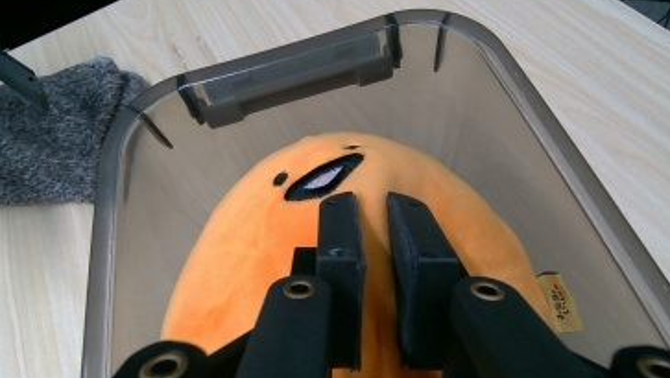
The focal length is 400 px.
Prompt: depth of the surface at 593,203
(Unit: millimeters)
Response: 123 millimetres.

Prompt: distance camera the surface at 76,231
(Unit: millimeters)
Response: 297 millimetres.

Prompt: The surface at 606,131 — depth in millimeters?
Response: 278 millimetres.

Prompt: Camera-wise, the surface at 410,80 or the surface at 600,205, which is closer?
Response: The surface at 600,205.

